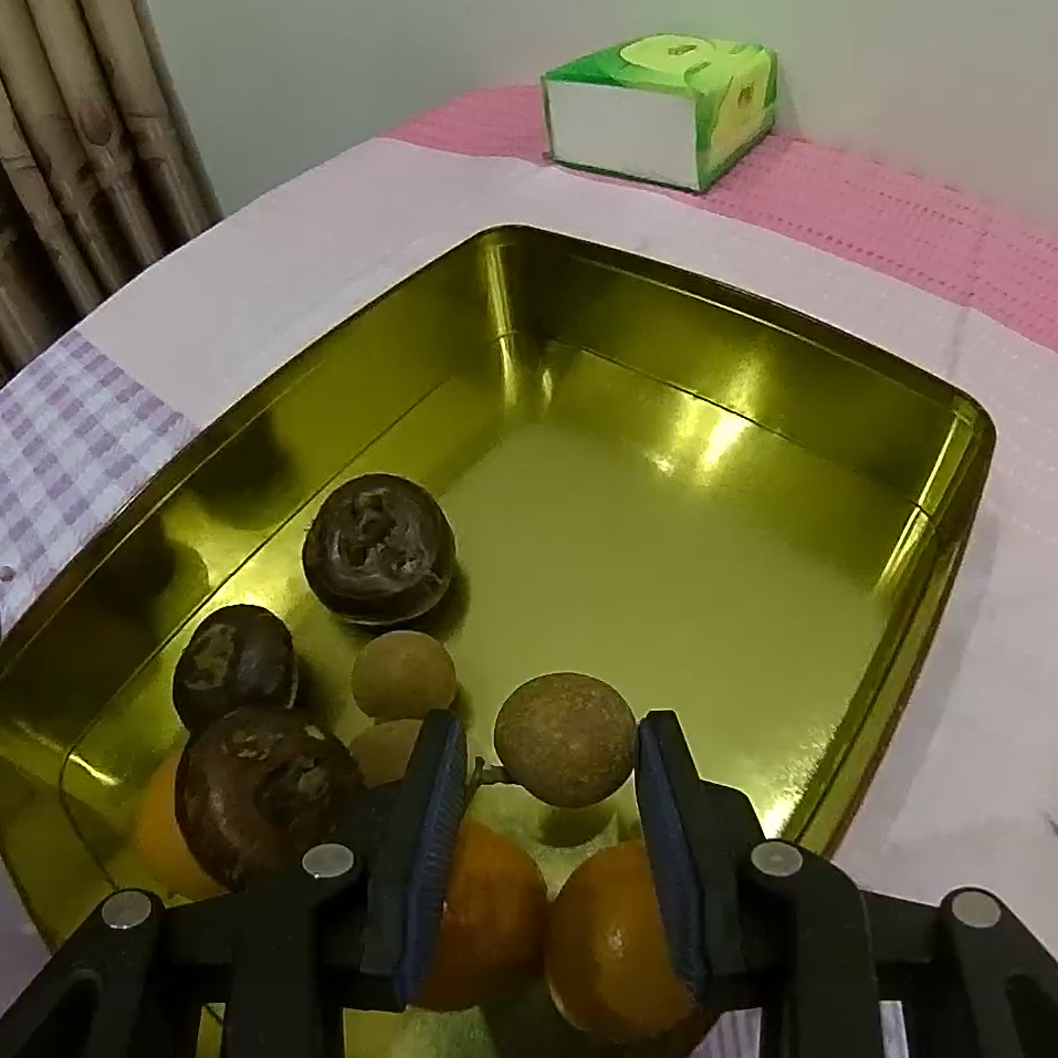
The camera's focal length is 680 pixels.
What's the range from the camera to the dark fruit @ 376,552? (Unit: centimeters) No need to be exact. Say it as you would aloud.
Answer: Seventeen centimetres.
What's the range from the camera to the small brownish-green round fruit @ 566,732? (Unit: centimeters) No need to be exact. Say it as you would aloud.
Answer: Eleven centimetres.
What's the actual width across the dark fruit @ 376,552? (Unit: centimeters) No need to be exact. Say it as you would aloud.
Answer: Four centimetres.
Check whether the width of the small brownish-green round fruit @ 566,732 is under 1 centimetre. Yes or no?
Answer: No.
